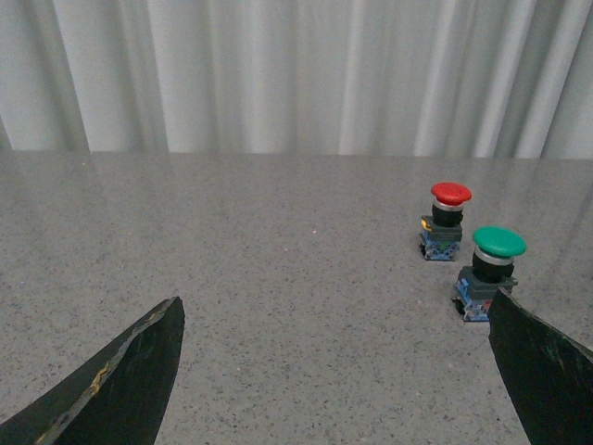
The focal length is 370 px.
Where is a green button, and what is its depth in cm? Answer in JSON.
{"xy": [497, 241], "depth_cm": 28.0}
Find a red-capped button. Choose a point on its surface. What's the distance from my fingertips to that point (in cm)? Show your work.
Where the fingertips would meet: pixel (328, 305), depth ≈ 10.2 cm
Red-capped button: pixel (451, 194), depth ≈ 35.4 cm
Forward = object depth - fingertip depth = 35.4 - 10.2 = 25.2 cm
Right of the fingertips ≈ 14.0 cm
Down from the fingertips ≈ -5.4 cm
Distance = √(forward² + right² + down²) = √(25.2² + 14.0² + (-5.4)²) = 29.3 cm
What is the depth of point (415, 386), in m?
0.25
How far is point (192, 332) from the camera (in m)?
0.29
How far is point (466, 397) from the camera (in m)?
0.25
